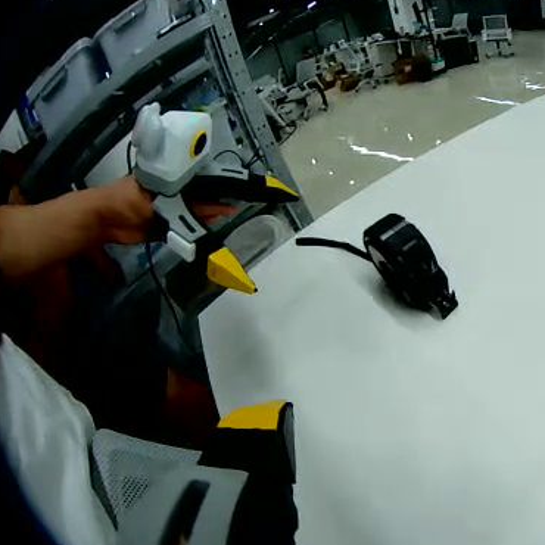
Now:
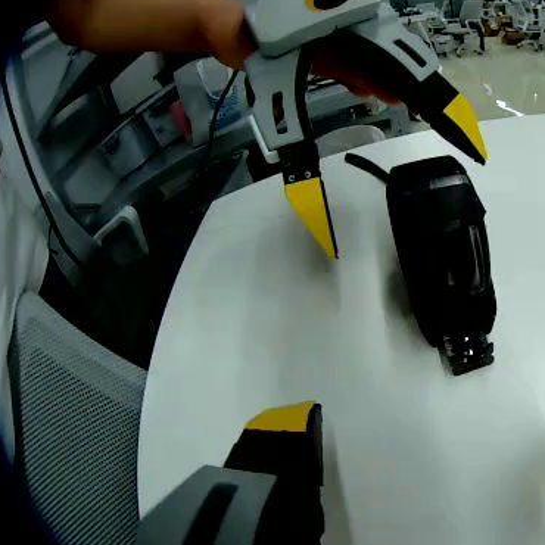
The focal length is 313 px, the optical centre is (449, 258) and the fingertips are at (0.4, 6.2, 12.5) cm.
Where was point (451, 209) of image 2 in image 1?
[407, 238]
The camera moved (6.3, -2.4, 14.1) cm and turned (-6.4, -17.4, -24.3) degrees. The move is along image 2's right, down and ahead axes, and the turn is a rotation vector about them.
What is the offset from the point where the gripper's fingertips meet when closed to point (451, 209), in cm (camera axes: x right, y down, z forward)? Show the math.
In image 1: (407, 238)
Lens distortion: small
Corrected for the turn = (407, 238) rotated by (6.4, 17.4, 24.3) degrees = (520, 207)
Disparity in x = 520 − 451 = 69 px
Pixels from centre = 520 − 449 = 71 px
Depth = (focal length × move right − pixels from centre × move ahead) / disparity = (313 × 6.3 − 71 × 14.1) / 69 = (1971.9 − 1001.1) / 69 = 970.8 / 69 = 14.1 cm
Right of the camera = (x − centre x) × depth / focal length = (451 − 449) × 14.1 / 313 = 0.1 cm
Down from the camera = (y − centre y) × depth / focal length = (209 − 258) × 14.1 / 313 = -2.2 cm
Offset = (right, down, depth) − fingertips = (0.1, -2.2, 14.1) − (0.4, 6.2, 12.5) = (-0.3, -8.4, 1.6) cm
Between the fingers? no
